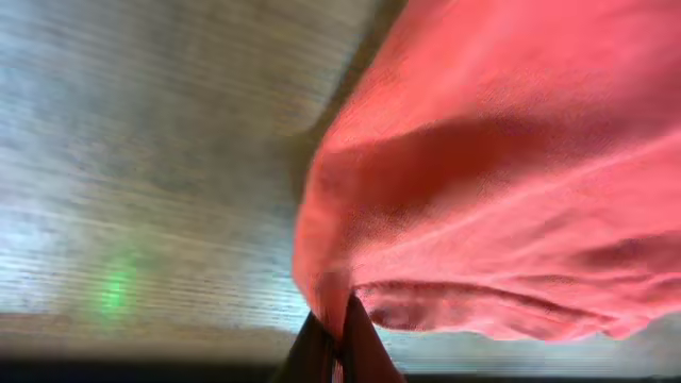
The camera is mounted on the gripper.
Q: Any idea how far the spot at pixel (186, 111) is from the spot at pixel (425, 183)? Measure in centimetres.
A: about 6.8 cm
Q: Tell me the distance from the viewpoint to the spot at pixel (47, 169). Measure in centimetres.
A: about 7.8 cm
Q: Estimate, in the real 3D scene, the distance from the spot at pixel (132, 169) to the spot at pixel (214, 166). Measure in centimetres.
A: about 1.9 cm
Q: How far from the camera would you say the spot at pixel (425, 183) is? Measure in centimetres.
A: about 10.6 cm
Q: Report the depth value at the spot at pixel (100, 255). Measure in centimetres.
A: about 9.8 cm
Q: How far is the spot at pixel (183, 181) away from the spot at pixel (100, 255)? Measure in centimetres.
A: about 3.7 cm
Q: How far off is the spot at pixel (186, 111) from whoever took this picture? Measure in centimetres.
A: about 7.5 cm
